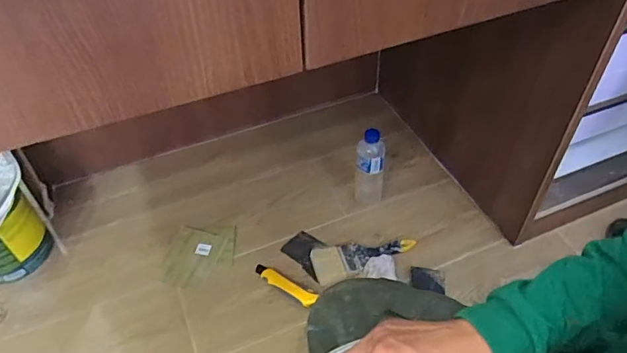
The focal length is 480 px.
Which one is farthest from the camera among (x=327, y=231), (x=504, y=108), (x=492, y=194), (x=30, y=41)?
(x=327, y=231)

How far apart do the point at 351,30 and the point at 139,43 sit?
0.216 m

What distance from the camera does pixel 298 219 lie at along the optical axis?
111.6 cm

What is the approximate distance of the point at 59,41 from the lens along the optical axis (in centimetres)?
39.7

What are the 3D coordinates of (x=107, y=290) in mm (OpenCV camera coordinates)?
(-433, 240, 1008)

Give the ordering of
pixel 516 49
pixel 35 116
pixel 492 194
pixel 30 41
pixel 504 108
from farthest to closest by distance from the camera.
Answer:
1. pixel 492 194
2. pixel 504 108
3. pixel 516 49
4. pixel 35 116
5. pixel 30 41

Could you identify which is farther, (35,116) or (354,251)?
(354,251)

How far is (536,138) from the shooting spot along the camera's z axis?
84.1 cm

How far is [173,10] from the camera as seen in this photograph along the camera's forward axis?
420 mm

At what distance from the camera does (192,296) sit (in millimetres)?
991

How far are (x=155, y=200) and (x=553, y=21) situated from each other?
0.969 m

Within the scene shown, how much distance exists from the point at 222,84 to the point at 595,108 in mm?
902

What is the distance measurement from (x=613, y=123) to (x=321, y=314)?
85.8 centimetres

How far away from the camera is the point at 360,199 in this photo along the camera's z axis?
114.4 cm

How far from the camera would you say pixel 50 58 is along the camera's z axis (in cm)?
40.5

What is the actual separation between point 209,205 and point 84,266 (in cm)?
29.9

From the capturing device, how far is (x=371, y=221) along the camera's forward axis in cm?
110.8

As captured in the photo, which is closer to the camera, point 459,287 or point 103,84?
point 103,84

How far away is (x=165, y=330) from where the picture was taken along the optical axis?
3.084 feet

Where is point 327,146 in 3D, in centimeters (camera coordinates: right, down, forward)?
(4.0, -8.4, 134.4)

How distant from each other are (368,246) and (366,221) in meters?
0.060

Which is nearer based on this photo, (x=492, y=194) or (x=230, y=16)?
(x=230, y=16)

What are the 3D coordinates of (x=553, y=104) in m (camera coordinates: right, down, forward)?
(0.393, -0.118, 0.784)
